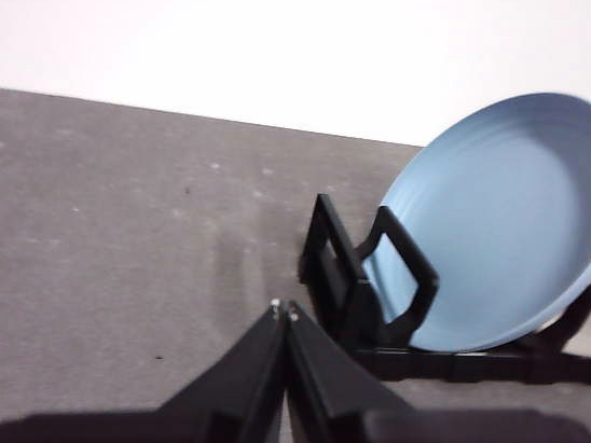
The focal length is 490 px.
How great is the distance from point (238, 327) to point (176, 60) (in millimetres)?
503

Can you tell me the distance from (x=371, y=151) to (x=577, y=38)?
37.9 cm

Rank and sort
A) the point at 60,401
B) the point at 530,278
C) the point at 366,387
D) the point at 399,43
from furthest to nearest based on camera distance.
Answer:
the point at 399,43 → the point at 530,278 → the point at 60,401 → the point at 366,387

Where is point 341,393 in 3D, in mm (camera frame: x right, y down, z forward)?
(8, 29, 84)

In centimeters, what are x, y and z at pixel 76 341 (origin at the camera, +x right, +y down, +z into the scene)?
(-13.4, 7.3, 29.9)

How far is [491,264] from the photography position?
35.0 cm

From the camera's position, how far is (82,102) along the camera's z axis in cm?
68.8

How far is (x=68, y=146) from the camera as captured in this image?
0.550m

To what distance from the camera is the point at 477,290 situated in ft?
1.146

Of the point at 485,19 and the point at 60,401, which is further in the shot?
the point at 485,19

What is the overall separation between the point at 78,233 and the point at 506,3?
69.2 centimetres

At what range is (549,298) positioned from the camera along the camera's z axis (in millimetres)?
296

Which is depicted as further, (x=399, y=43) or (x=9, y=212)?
(x=399, y=43)

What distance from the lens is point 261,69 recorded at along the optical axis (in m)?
0.741

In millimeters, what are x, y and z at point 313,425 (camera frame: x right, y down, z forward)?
(3, 35, 86)

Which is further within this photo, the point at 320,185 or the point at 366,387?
the point at 320,185

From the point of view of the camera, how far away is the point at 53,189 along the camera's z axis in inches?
17.99

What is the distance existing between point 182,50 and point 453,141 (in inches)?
17.98

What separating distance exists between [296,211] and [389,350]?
23.2cm

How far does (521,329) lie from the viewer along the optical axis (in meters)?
0.285

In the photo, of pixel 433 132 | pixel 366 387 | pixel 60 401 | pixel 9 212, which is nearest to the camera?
pixel 366 387

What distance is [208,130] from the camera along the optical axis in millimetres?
692

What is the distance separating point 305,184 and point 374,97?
0.276 metres
